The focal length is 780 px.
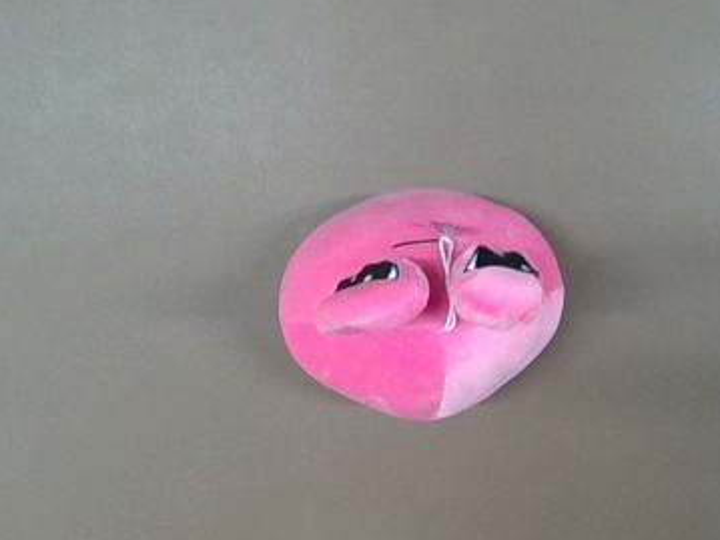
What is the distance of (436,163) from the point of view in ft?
1.860

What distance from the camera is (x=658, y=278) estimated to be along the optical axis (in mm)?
559

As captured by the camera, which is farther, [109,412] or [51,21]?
[109,412]

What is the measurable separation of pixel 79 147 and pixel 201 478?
0.875 ft

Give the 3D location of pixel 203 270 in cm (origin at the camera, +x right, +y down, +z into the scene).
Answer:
(-11.6, 0.2, 59.5)

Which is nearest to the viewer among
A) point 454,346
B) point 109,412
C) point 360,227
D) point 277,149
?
point 454,346

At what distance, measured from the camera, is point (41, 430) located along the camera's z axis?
62.7 centimetres

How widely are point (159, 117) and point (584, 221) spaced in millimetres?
314

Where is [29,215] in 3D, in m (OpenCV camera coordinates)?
(-0.245, -0.038, 0.604)

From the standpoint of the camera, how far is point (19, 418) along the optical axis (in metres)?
0.628

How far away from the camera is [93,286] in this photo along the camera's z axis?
606 millimetres

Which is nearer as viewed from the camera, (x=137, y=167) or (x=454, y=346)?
(x=454, y=346)

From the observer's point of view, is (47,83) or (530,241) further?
(47,83)

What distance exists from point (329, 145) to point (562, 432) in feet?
0.909

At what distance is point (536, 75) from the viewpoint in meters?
0.551

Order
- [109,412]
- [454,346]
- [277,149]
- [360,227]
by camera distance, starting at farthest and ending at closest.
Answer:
1. [109,412]
2. [277,149]
3. [360,227]
4. [454,346]

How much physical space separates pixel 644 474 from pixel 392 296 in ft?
1.019

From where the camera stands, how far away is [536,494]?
1.938 ft

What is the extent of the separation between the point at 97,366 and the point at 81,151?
0.529ft

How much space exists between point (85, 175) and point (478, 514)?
0.394m

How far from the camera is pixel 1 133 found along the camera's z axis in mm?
597

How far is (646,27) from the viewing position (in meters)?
0.539

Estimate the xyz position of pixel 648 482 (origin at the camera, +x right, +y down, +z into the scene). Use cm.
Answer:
(22.6, 16.6, 58.0)
